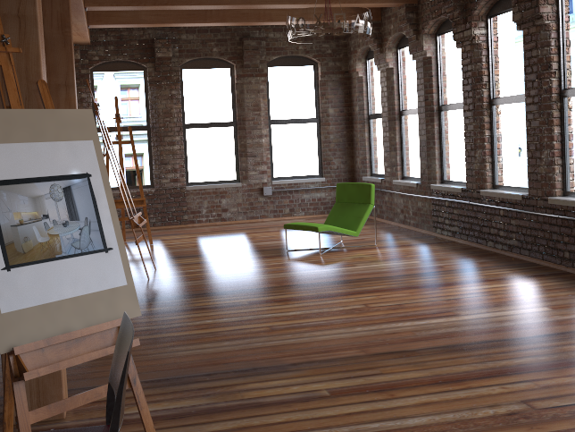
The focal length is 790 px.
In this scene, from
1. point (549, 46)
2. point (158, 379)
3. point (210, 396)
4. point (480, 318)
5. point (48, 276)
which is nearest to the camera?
point (48, 276)

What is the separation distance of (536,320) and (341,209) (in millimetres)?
4651

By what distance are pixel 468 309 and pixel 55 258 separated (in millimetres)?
3807

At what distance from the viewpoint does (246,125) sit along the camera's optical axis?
44.4ft

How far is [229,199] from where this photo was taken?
44.5 feet

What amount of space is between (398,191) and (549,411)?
812 cm

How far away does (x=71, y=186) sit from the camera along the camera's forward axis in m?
3.38

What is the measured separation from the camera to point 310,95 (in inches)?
548

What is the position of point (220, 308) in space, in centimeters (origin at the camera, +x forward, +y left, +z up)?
(670, 57, -77)

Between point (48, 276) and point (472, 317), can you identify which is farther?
point (472, 317)

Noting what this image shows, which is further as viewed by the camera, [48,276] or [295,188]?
[295,188]

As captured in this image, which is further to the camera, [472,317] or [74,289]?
[472,317]

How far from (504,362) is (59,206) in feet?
9.19

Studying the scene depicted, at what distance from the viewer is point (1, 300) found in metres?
3.01

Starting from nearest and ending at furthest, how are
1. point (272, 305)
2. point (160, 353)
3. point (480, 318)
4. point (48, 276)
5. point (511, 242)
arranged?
point (48, 276), point (160, 353), point (480, 318), point (272, 305), point (511, 242)

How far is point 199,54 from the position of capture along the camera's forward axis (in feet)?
43.4

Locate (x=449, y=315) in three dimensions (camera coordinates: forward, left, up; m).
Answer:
(6.00, -1.23, -0.75)

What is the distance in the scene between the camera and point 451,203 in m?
10.0

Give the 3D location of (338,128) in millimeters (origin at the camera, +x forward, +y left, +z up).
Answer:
(13901, -907, 1546)

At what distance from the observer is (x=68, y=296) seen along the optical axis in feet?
10.6

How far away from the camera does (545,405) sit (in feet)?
13.0

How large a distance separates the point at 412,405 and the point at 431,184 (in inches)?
268

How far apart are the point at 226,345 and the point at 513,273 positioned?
3.37m
